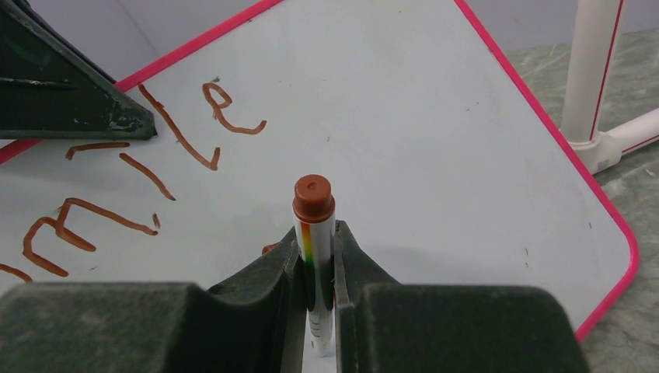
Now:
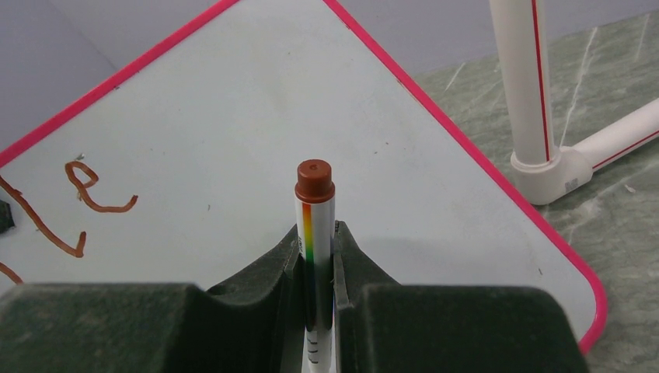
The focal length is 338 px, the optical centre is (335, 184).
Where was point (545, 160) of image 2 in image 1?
[588, 139]
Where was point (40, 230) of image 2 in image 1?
[180, 142]
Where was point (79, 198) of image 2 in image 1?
[214, 117]
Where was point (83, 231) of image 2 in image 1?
[217, 147]
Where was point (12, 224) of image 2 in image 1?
[156, 133]
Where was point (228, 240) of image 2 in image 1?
[342, 170]
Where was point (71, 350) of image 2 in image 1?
on the gripper
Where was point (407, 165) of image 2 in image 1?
[492, 124]
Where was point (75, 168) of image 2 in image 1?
[211, 89]
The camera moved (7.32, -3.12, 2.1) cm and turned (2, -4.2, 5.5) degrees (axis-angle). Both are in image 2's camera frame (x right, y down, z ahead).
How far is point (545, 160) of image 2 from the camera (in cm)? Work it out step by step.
Match in image 1: (588, 139)
Lens distortion: small
Corrected for the turn = (588, 139) rotated by (-2, 4.2, -5.5) degrees = (622, 122)
Shift in x = 622 - 545 = 77 px
Pixels from centre = 622 - 335 = 287 px
Depth = (focal length * move right - pixels from centre * move ahead) / shift = (338 * 7.32 - 287 * 2.1) / 77 = (2474.16 - 602.7) / 77 = 1871.46 / 77 = 24.3 cm
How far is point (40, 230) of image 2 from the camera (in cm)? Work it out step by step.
Match in image 1: (180, 142)
Lens distortion: small
Corrected for the turn = (180, 142) rotated by (-2, 4.2, -5.5) degrees = (207, 168)
Shift in x = 207 - 40 = 167 px
Pixels from centre = 207 - 335 = -128 px
Depth = (focal length * move right - pixels from centre * move ahead) / shift = (338 * 7.32 - (-128) * 2.1) / 167 = (2474.16 - (-268.8)) / 167 = 2742.96 / 167 = 16.4 cm
